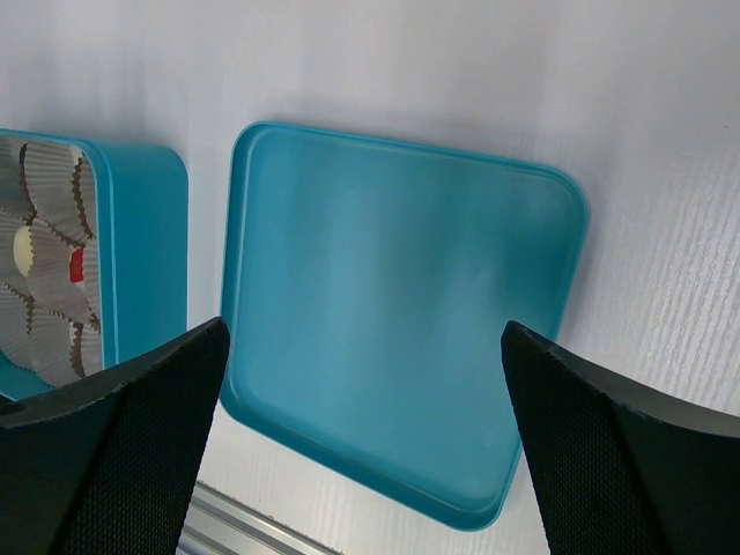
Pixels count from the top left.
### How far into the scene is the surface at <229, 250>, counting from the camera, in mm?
273

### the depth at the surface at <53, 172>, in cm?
29.7

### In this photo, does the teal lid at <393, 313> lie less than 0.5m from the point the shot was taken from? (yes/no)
Yes

